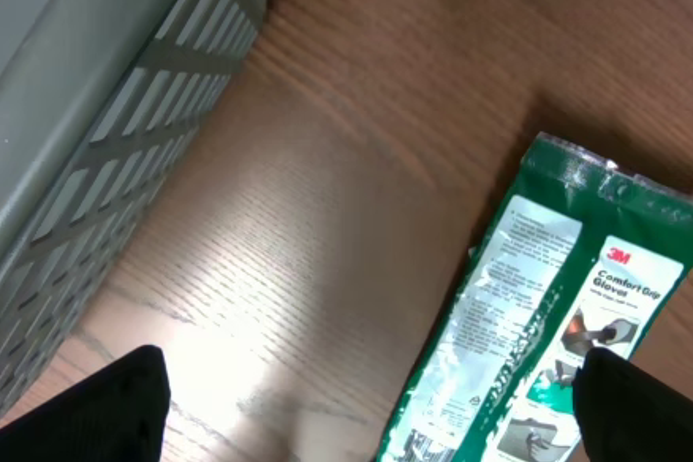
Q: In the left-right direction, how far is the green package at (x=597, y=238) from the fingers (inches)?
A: 6.0 in right
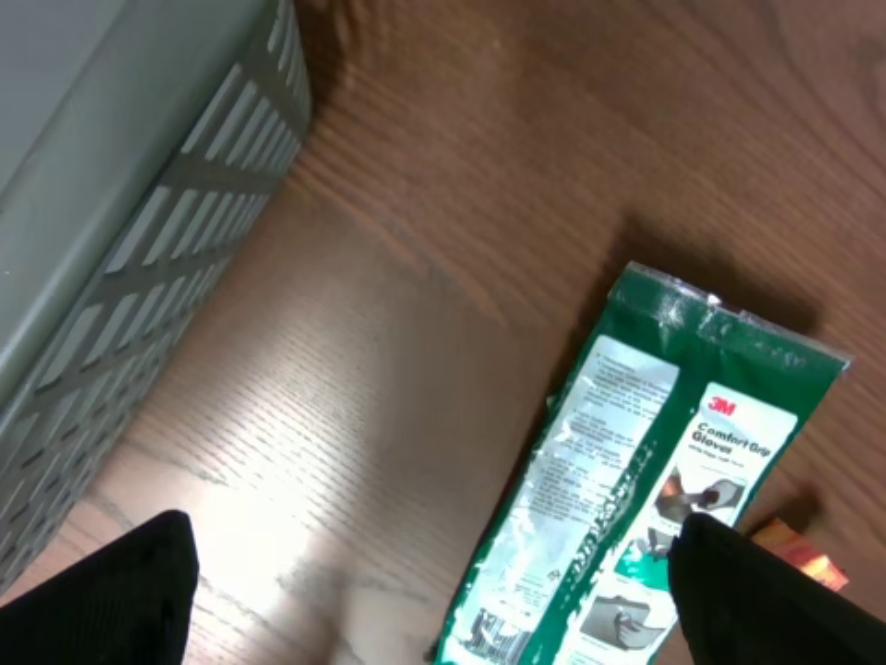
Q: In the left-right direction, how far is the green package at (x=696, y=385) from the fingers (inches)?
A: 6.0 in right
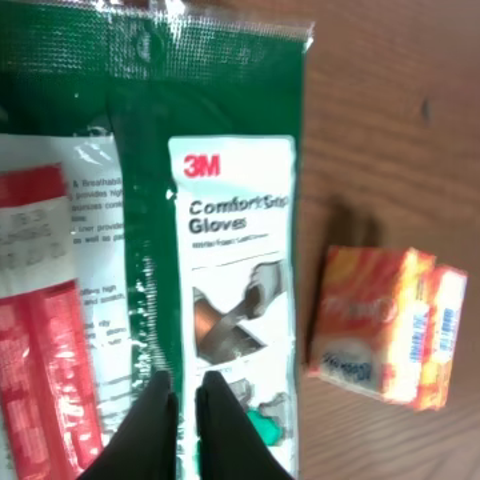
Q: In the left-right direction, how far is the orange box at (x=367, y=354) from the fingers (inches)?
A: 3.6 in right
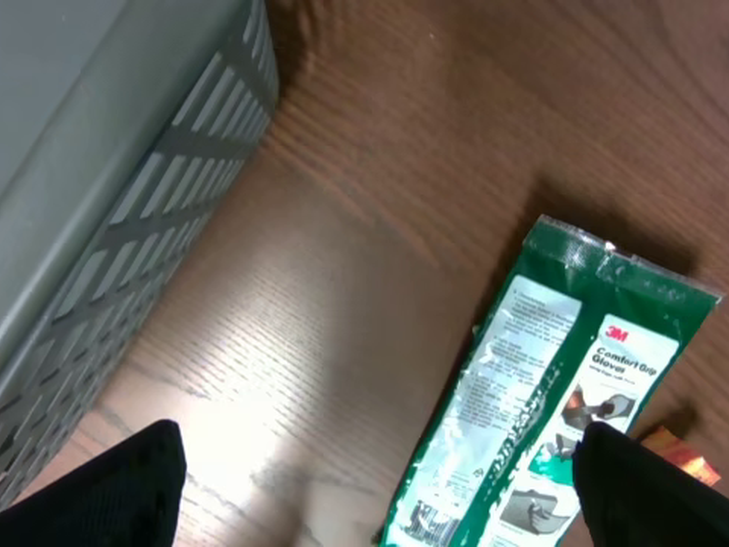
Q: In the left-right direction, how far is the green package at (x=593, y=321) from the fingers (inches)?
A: 5.9 in right
